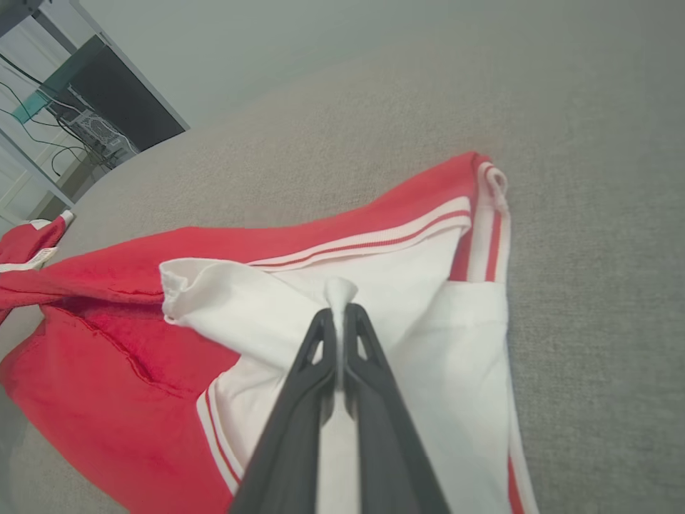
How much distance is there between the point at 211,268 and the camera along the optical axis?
0.173 metres

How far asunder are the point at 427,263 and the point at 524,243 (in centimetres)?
4.2

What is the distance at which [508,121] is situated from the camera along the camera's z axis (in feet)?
0.641

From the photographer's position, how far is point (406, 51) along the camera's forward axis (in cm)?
31.5

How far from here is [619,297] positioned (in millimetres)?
121

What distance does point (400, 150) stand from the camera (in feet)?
0.729

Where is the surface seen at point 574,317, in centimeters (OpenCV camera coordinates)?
(8.2, 2.1, 12.4)

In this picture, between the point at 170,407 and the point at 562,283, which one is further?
the point at 170,407

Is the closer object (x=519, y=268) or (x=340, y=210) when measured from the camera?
(x=519, y=268)

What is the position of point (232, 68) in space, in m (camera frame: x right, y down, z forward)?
(-0.237, -0.404, 0.779)

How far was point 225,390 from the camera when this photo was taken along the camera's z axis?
0.161m

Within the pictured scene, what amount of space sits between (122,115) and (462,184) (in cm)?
175.9

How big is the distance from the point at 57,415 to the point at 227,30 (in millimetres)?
736

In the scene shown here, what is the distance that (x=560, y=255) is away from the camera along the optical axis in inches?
5.43

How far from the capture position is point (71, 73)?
52.33 inches

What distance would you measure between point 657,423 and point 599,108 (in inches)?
5.67

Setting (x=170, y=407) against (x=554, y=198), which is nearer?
(x=554, y=198)

